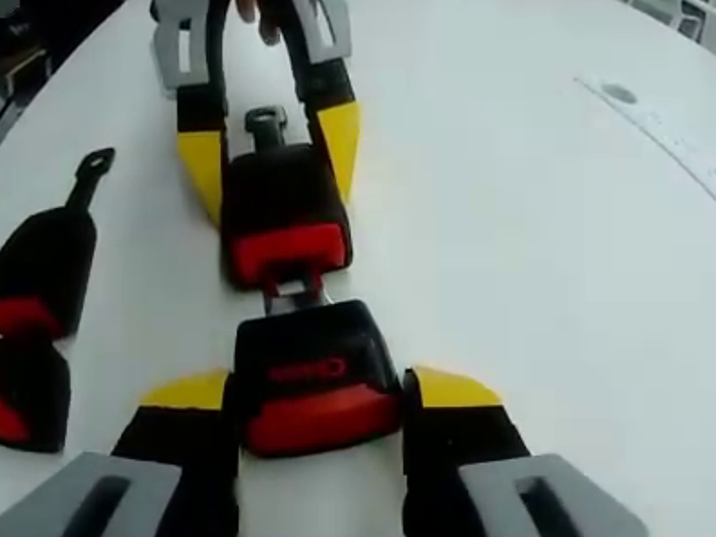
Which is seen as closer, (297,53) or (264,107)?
(297,53)

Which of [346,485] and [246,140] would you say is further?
[246,140]

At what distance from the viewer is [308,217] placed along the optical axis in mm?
145

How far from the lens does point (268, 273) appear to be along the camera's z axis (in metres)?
0.147

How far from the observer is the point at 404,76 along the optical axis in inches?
11.25

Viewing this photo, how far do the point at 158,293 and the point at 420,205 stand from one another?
0.437ft

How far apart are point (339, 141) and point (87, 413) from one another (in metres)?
0.163

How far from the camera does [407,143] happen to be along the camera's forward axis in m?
0.224

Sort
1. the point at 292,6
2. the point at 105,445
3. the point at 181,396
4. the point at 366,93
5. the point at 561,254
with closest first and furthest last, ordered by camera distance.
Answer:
the point at 181,396 < the point at 105,445 < the point at 292,6 < the point at 561,254 < the point at 366,93

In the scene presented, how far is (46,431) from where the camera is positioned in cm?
9.8

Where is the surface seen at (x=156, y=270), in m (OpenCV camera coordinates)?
(-0.095, 0.003, 0.164)

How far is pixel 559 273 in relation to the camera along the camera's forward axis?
6.37 inches

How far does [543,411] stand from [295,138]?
204mm

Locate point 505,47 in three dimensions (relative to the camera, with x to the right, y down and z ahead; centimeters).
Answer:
(16.7, -22.7, 34.1)

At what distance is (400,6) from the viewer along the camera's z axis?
44.4 cm

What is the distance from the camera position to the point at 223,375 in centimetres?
10.3

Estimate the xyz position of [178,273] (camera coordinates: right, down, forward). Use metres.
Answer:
(-0.082, 0.004, 0.163)

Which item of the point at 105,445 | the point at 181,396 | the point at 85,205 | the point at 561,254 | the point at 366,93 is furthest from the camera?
the point at 366,93

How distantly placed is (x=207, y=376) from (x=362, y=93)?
0.783 ft

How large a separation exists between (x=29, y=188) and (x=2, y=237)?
0.052m

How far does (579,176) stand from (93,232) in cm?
28.6

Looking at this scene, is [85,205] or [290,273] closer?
[290,273]

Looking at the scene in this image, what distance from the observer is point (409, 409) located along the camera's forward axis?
10.1 cm
